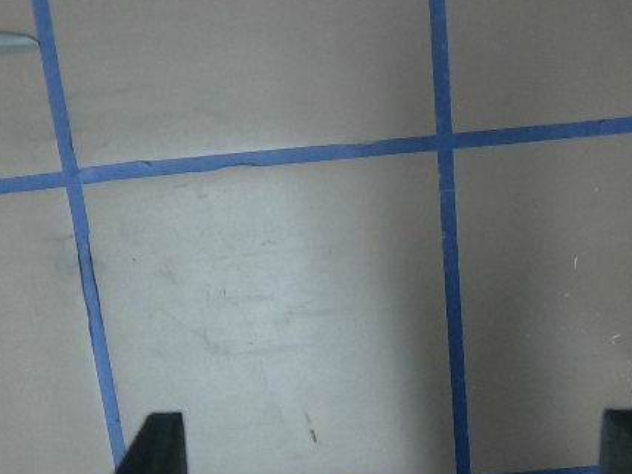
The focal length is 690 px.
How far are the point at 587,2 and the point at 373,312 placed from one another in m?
0.23

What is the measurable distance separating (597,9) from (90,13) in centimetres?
30.5

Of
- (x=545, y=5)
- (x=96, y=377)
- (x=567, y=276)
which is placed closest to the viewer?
(x=545, y=5)

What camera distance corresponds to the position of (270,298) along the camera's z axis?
455 millimetres

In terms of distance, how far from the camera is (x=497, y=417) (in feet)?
1.52

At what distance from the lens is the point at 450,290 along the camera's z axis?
0.45 meters

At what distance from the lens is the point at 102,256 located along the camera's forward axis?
1.493ft

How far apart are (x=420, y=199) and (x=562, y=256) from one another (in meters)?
0.10

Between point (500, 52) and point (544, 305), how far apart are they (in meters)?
0.17

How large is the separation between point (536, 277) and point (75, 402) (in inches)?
12.68

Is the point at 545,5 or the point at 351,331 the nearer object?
the point at 545,5

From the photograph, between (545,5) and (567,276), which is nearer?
(545,5)

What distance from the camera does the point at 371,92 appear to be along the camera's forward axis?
16.75 inches

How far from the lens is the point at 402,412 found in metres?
0.47

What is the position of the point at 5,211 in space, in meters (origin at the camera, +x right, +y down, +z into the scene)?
(-0.200, -0.016, 0.452)

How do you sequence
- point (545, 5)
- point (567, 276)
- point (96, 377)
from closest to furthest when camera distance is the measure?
point (545, 5) → point (567, 276) → point (96, 377)

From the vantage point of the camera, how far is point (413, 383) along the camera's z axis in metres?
0.46

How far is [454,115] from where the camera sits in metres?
0.42

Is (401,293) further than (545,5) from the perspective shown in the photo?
Yes

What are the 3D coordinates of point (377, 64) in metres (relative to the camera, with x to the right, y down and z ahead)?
(0.038, -0.106, 0.422)

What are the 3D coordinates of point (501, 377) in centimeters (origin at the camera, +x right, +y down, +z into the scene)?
(12.5, 9.5, 45.8)

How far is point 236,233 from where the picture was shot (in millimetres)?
447

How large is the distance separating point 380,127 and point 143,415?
25.3cm
